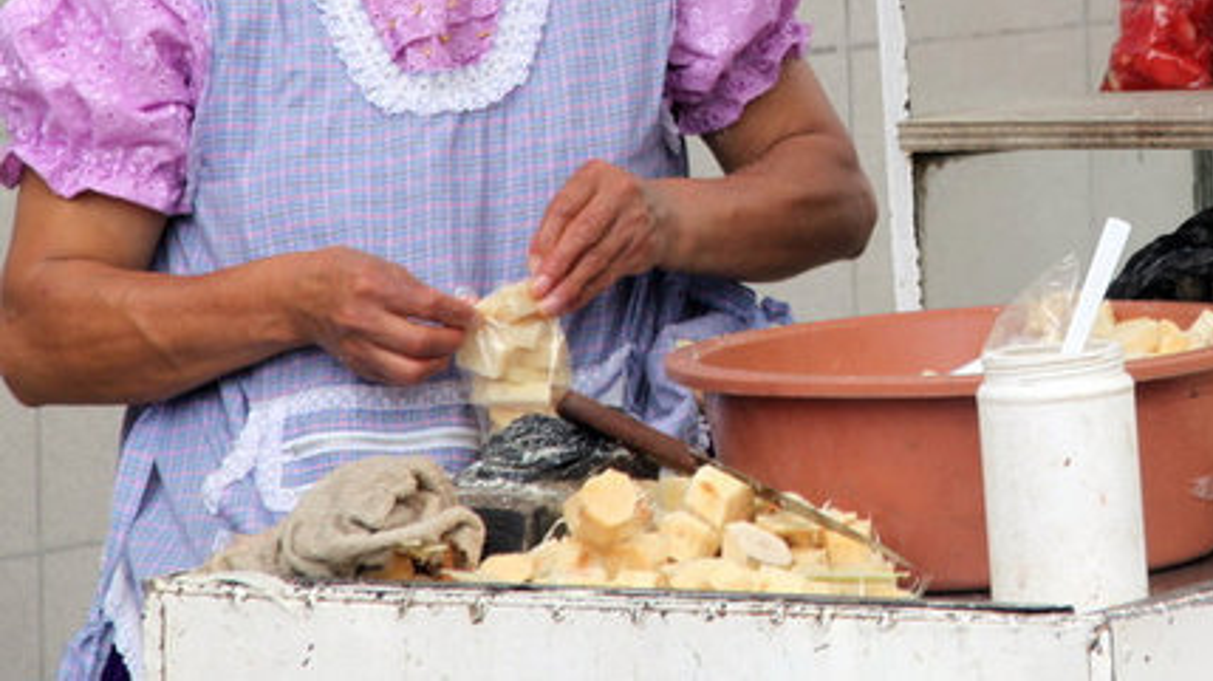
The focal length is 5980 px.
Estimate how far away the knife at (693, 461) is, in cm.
427.7
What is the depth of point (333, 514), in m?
4.004
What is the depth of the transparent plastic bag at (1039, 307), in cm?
386.5
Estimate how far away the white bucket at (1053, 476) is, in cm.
356.6
